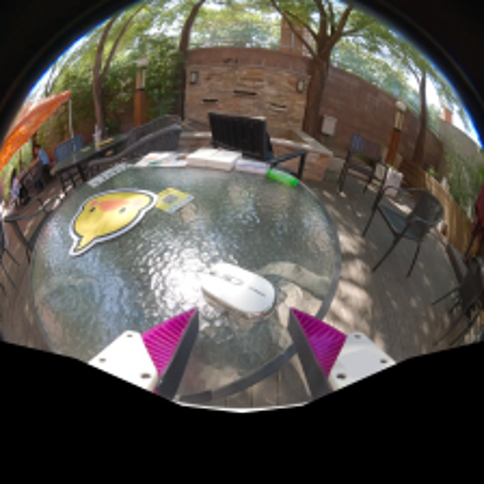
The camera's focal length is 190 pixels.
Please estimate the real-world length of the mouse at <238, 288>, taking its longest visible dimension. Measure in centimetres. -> 9.8 cm
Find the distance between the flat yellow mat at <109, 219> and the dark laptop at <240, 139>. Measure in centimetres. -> 91.2 cm
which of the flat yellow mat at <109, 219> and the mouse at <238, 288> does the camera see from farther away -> The flat yellow mat
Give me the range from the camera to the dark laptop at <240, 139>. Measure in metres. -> 1.002 m
